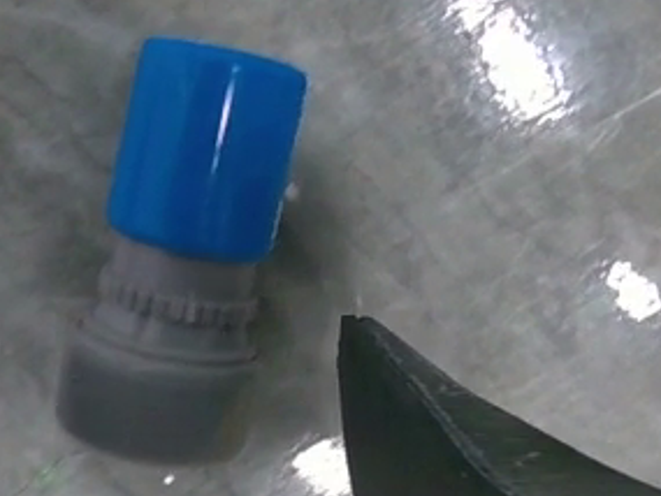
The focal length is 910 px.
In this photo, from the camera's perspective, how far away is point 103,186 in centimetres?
16.0

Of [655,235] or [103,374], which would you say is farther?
[655,235]

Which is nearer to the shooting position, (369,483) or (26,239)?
(369,483)

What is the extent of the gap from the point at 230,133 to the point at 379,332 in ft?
0.119

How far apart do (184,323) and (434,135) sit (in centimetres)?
5.6

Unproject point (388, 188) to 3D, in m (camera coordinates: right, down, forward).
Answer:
(0.010, -0.010, 0.163)

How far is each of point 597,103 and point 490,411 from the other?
0.254 ft

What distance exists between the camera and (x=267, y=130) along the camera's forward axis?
137 millimetres

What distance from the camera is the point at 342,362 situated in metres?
0.149

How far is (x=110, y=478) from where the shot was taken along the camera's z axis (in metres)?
0.171

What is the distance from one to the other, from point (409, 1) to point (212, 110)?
0.044 m

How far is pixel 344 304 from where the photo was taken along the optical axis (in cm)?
16.7

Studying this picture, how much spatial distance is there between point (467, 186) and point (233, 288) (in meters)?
0.048

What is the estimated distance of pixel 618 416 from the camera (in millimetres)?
175

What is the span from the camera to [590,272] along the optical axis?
0.553ft

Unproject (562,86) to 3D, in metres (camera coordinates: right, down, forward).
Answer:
(0.039, -0.028, 0.162)

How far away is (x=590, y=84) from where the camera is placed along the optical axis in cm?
16.2

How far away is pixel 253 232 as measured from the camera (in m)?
0.140

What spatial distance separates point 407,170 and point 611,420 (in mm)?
60

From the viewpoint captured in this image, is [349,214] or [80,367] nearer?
[80,367]

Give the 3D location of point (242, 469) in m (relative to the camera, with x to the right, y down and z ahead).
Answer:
(-0.017, 0.042, 0.172)
